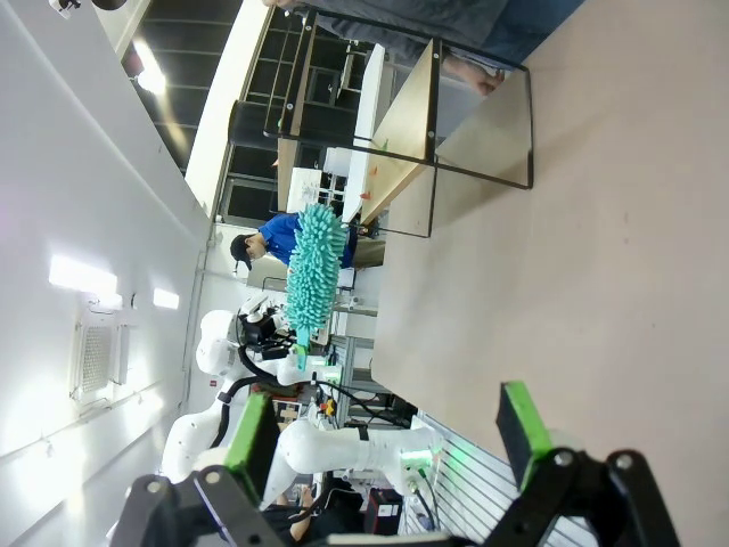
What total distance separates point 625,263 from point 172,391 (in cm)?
531.9

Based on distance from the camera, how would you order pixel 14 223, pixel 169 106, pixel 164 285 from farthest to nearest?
pixel 169 106 → pixel 164 285 → pixel 14 223

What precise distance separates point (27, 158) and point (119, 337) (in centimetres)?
188.0

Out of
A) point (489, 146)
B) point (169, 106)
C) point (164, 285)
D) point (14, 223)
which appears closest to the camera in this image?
point (489, 146)

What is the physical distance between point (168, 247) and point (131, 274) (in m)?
0.957

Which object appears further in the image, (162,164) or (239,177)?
(239,177)

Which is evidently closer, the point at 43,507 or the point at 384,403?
the point at 43,507

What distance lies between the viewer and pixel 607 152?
0.373 metres

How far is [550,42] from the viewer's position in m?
0.479

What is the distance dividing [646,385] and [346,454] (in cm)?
82.2

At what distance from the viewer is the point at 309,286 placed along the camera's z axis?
2.638ft

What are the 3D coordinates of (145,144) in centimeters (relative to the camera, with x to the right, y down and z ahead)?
(-193.0, -120.7, 310.6)

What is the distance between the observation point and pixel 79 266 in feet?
7.706

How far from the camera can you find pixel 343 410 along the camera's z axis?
7.728ft

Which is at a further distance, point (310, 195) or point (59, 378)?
point (310, 195)

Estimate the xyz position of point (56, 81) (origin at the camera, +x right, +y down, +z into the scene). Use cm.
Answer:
(-177.6, -115.2, 167.0)

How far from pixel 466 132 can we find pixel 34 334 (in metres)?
2.500

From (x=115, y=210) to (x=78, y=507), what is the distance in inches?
91.88

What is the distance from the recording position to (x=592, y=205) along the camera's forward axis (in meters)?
0.396

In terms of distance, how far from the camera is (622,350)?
12.98 inches

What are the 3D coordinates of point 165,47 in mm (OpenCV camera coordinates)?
(-3078, -3616, 5081)

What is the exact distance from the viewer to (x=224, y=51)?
17.652 ft

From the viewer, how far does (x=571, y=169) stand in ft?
1.439
